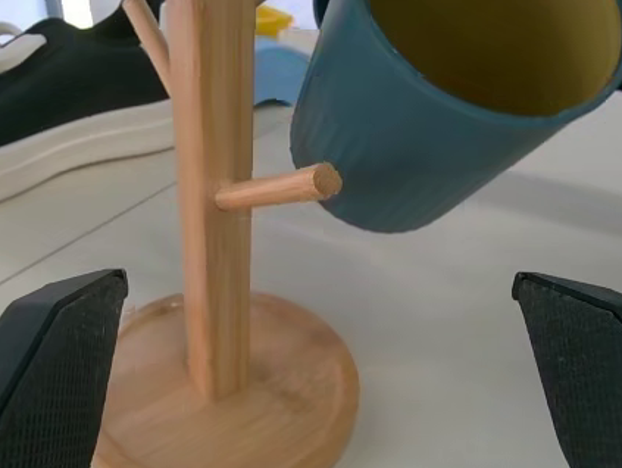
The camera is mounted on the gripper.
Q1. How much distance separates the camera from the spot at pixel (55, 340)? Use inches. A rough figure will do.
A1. 3 inches

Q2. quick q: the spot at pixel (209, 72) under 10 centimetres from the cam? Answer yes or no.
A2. No

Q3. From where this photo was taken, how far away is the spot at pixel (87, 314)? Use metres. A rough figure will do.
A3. 0.08 metres

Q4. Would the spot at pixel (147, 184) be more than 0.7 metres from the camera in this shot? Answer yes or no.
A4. No

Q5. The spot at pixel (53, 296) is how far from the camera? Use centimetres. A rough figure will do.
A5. 8 centimetres

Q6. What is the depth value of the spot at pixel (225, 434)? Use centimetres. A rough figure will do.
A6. 23 centimetres

